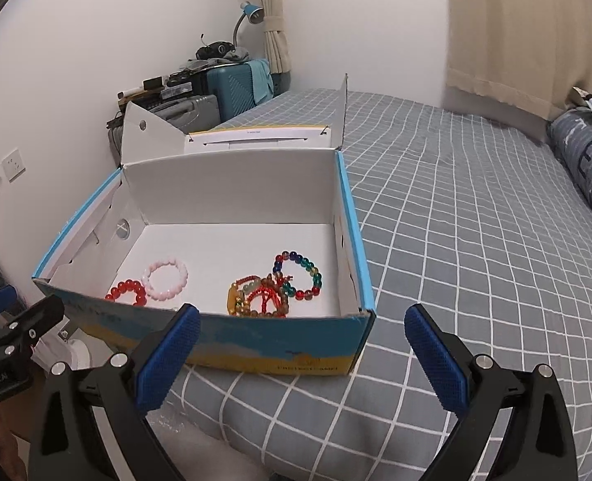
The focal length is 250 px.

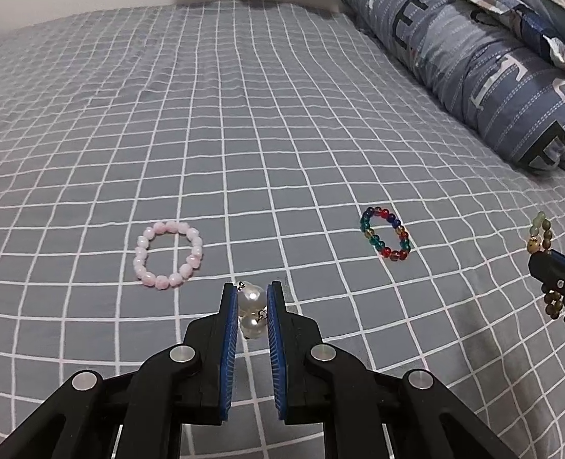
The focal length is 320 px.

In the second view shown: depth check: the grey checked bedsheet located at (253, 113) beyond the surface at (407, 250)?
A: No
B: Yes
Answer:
B
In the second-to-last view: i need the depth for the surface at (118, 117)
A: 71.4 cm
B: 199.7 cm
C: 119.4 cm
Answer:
A
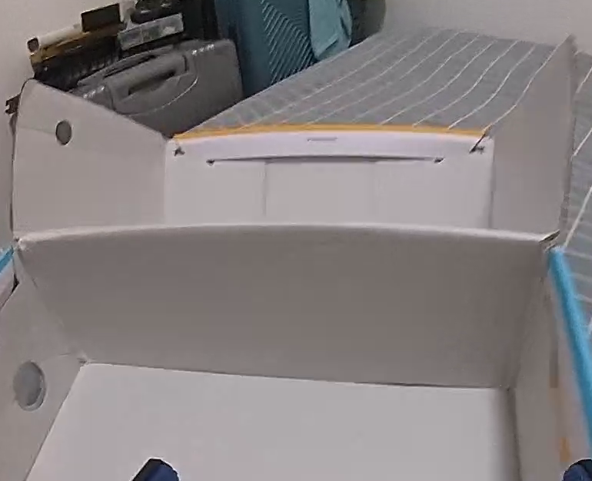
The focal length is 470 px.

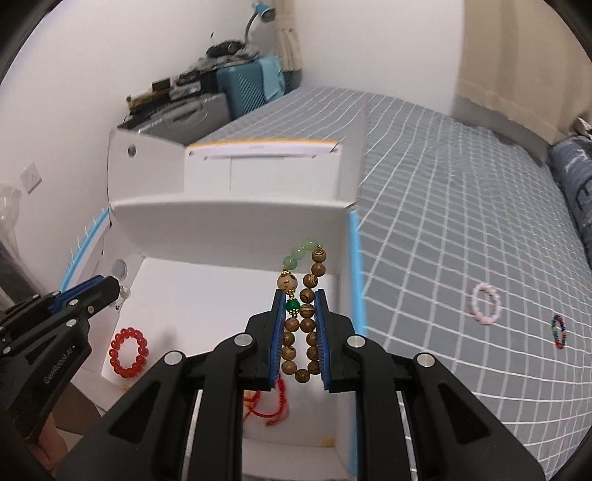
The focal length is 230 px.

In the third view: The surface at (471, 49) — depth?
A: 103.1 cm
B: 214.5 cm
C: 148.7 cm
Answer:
A
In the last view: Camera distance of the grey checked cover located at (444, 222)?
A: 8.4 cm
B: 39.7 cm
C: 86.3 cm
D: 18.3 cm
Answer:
B
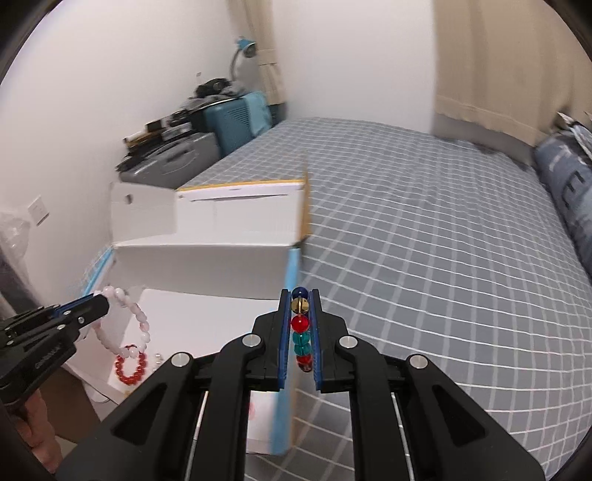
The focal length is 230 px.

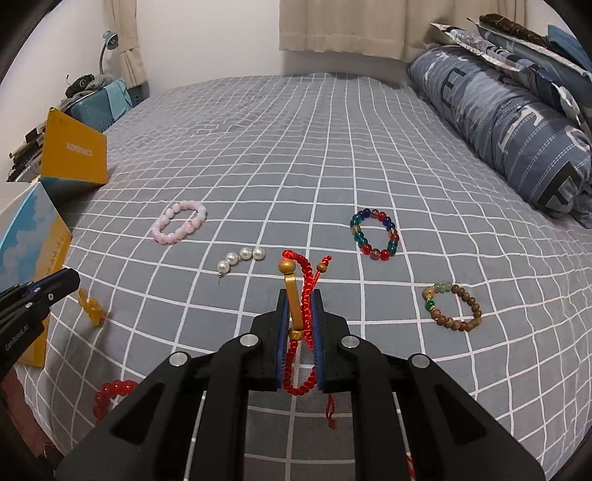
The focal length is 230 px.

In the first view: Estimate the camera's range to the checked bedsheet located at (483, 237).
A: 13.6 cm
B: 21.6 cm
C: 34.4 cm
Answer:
C
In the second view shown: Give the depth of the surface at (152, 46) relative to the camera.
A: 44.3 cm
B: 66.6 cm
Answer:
B
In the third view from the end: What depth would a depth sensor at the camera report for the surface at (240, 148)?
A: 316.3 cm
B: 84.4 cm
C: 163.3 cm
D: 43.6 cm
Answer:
D
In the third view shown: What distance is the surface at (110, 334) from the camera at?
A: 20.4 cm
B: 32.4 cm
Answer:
B
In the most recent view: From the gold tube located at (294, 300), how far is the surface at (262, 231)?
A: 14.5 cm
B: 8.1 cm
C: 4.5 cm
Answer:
A
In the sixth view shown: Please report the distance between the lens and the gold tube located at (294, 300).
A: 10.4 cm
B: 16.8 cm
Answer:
A
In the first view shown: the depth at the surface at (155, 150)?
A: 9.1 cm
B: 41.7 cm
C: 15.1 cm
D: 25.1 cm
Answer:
B
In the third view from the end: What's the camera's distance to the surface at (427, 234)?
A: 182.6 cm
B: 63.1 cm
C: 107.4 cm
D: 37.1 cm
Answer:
D
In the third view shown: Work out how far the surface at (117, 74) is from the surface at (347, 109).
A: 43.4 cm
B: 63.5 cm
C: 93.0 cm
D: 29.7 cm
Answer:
A
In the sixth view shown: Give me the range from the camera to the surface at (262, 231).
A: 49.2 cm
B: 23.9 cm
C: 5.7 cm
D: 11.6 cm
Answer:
B
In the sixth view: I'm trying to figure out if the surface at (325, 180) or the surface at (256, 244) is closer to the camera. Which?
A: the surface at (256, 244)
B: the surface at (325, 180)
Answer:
A
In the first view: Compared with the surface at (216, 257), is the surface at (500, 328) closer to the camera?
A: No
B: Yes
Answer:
B
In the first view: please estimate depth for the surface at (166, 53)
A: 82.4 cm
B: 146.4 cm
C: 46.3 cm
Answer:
A
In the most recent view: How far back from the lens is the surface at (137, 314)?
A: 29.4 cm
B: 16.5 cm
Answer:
B
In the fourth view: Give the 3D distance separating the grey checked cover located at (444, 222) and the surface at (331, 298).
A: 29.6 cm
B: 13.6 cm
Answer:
A
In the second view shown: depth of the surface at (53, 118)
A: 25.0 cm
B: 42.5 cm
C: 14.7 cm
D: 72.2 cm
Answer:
B
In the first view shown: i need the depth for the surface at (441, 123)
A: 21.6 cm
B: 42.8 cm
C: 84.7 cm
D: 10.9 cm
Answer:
C
